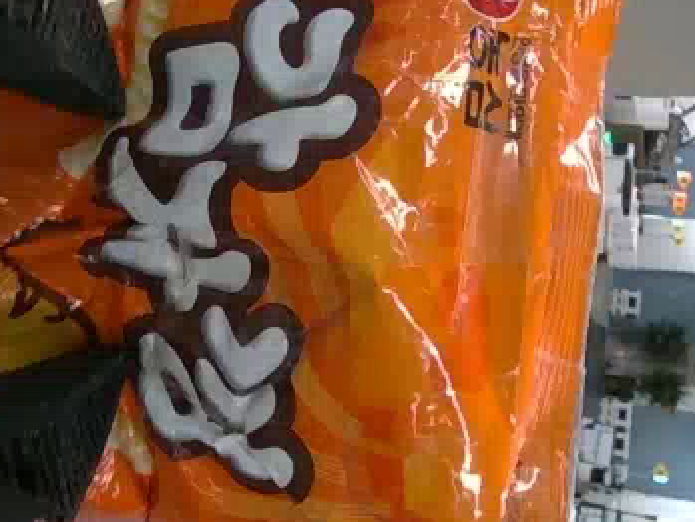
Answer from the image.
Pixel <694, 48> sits 181.8cm from the camera.
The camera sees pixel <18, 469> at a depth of 14.2cm.
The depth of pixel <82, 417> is 15.8cm.
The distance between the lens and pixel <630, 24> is 176.4cm.
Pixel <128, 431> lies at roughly 18.1cm from the camera.
